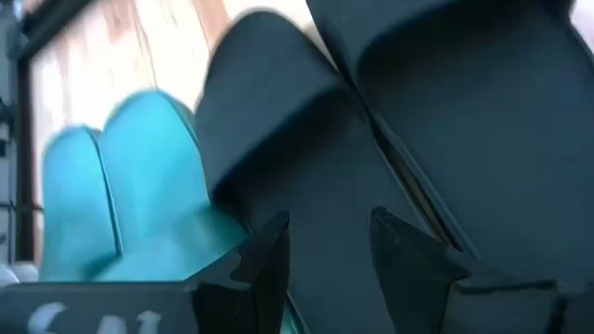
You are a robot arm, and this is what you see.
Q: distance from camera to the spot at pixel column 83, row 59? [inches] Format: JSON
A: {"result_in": 16.9}
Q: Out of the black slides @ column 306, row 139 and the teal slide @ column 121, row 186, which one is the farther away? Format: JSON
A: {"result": "teal slide"}
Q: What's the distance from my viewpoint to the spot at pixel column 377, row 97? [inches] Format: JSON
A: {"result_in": 5.7}
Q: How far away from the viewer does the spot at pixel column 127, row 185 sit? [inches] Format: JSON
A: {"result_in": 8.4}
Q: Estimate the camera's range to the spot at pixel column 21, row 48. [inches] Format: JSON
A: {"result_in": 19.0}
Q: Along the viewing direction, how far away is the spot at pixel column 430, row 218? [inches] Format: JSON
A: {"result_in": 5.0}
